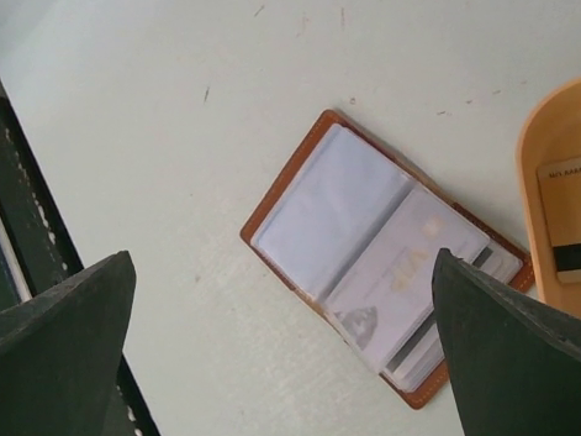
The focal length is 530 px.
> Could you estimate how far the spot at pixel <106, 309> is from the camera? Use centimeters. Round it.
12 cm
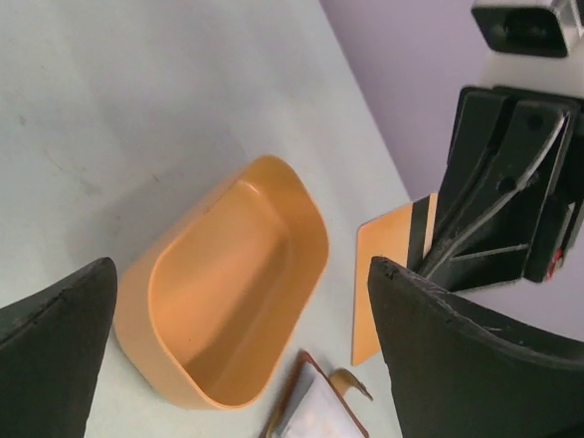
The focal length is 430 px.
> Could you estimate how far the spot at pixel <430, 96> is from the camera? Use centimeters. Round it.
68 cm
